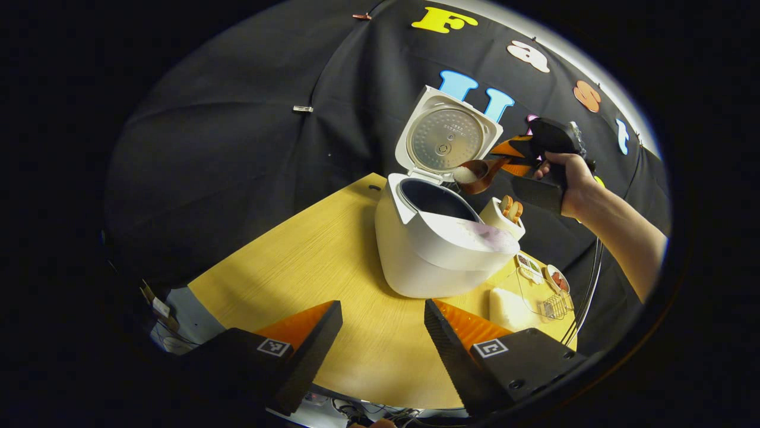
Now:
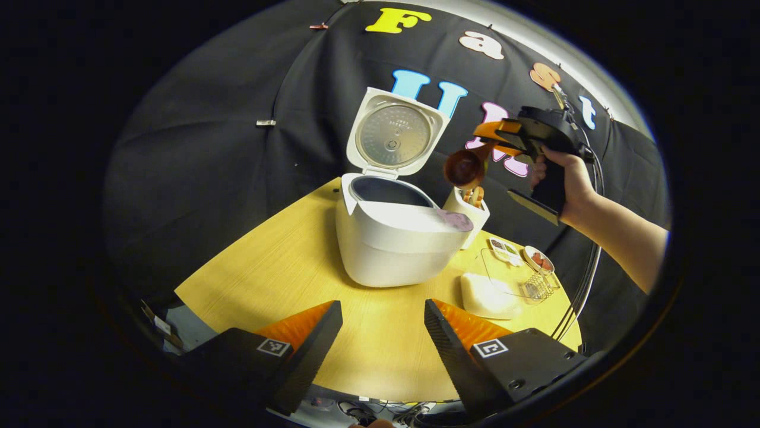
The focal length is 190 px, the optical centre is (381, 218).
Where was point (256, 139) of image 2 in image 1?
[291, 125]
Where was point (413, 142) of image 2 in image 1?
[464, 149]
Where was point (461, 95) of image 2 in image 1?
[508, 104]
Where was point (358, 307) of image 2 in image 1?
[393, 316]
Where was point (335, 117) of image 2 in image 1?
[376, 111]
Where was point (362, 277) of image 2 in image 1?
[402, 286]
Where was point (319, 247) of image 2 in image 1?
[355, 248]
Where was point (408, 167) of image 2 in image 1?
[454, 174]
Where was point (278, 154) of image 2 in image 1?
[313, 142]
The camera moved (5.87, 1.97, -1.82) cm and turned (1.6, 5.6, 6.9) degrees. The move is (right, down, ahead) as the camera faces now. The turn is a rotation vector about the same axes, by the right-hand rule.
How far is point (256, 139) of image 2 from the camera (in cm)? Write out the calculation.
Match in image 1: (291, 125)
Lens distortion: too large to triangulate
Depth ≈ 62.6 cm
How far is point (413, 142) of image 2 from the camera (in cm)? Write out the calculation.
Match in image 1: (464, 149)
Lens distortion: too large to triangulate
Depth ≈ 47.1 cm
